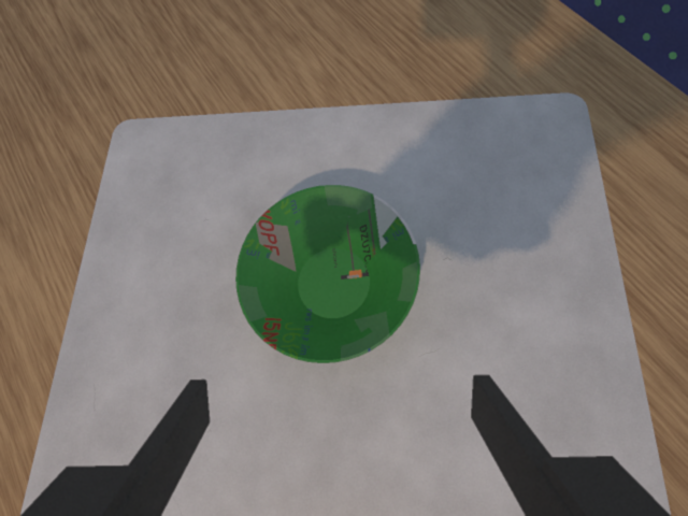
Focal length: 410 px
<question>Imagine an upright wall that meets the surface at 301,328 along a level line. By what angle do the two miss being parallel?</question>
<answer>roughly 42 degrees</answer>
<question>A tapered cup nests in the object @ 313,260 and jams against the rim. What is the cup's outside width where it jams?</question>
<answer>roughly 4 inches</answer>
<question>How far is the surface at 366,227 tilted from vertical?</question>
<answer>roughly 42 degrees</answer>
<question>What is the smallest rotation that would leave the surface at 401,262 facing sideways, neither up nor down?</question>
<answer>roughly 42 degrees</answer>
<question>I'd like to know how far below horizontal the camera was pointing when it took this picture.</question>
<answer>roughly 70 degrees</answer>
